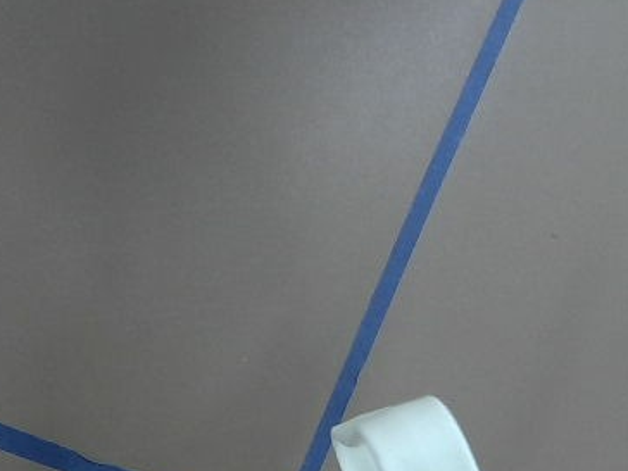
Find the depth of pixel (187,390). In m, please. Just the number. 0.342
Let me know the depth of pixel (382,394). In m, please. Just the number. 0.377
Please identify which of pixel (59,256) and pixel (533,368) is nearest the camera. pixel (59,256)
